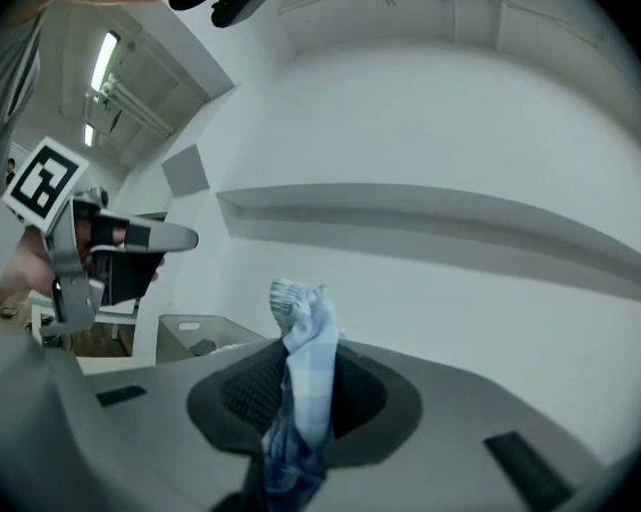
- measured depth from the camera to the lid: no lid in view
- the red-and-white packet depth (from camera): not visible
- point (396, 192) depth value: 0.427 metres
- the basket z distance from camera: 0.457 metres
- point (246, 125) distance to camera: 0.698 metres
